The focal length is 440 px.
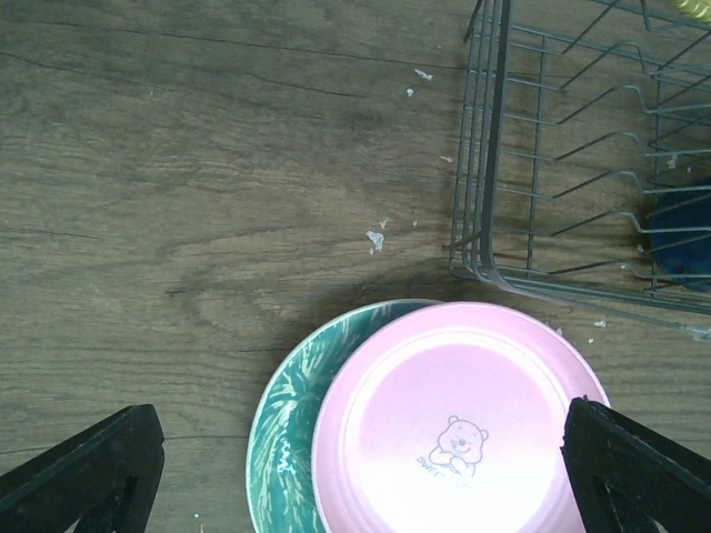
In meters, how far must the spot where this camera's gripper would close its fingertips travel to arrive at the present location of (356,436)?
0.207

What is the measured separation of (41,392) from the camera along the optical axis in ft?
0.917

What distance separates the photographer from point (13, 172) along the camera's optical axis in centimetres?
28.9

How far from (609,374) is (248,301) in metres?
0.289

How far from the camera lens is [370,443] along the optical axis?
0.951 ft

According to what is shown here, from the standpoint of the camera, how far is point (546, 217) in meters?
0.351

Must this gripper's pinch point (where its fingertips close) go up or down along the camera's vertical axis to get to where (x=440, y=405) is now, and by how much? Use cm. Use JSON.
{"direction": "down", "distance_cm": 5.8}

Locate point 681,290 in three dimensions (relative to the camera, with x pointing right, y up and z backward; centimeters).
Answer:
(27.4, -1.7, -36.7)

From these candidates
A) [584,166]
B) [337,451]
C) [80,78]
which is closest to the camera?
[337,451]

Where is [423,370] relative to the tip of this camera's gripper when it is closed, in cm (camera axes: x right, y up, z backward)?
(4.3, -3.3, -20.0)

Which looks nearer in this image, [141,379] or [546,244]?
[141,379]

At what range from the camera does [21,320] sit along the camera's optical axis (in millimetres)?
282

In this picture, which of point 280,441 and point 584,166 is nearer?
point 280,441

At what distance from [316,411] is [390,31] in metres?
0.295

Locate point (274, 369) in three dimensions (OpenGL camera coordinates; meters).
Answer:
(-0.060, -0.069, -0.305)

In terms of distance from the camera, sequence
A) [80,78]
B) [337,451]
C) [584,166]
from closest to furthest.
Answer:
[337,451], [80,78], [584,166]

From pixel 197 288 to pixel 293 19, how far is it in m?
0.217

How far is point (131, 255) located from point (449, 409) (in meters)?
0.242

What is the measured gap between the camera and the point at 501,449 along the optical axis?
29.9 centimetres

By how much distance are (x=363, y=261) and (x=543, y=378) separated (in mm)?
151

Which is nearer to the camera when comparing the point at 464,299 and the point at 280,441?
the point at 280,441

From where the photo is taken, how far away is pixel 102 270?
0.293 meters

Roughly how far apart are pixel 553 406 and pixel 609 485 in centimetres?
24.7

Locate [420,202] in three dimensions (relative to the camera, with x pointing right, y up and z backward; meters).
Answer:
(0.046, 0.052, -0.335)

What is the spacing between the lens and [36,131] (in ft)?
0.965

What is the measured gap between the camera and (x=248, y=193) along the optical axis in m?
0.314

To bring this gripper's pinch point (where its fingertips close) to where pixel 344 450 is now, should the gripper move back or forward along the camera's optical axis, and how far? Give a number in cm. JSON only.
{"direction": "forward", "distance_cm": 19.0}
